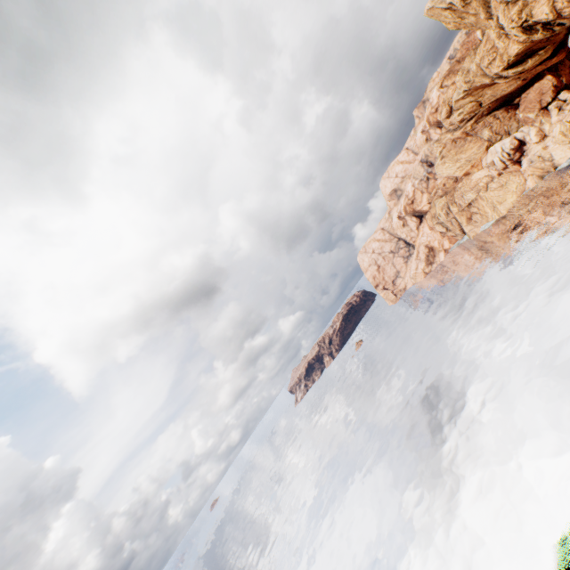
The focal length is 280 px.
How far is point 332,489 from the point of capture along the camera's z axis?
70250 mm

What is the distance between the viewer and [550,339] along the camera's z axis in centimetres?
3916

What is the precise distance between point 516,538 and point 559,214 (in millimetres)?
58231

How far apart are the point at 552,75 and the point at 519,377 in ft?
253

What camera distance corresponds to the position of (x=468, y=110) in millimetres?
79062

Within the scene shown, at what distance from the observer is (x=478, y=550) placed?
30156 mm

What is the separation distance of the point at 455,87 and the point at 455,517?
9676cm

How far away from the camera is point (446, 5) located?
171ft

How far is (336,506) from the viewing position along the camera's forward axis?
6334cm

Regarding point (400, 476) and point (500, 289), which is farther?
point (500, 289)

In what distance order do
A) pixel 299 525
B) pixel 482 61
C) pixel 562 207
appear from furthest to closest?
pixel 299 525
pixel 482 61
pixel 562 207

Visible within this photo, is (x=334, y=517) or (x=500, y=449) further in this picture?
(x=334, y=517)

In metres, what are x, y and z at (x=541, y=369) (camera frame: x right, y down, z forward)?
(33.75, 11.06, 37.44)

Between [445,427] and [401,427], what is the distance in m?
14.3

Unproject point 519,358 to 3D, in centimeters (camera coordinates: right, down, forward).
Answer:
(3469, 1086, 4212)

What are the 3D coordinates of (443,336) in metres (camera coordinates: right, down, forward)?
(38.14, 12.29, 68.38)

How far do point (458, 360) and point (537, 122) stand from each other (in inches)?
2466

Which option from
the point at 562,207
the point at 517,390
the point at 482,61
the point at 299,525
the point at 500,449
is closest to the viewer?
the point at 500,449

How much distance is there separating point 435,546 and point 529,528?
12673 millimetres

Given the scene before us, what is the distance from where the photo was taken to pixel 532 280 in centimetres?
5134

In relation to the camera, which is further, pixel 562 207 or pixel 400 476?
pixel 562 207

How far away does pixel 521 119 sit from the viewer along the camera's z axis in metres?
73.7

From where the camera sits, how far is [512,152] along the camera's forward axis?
260 feet
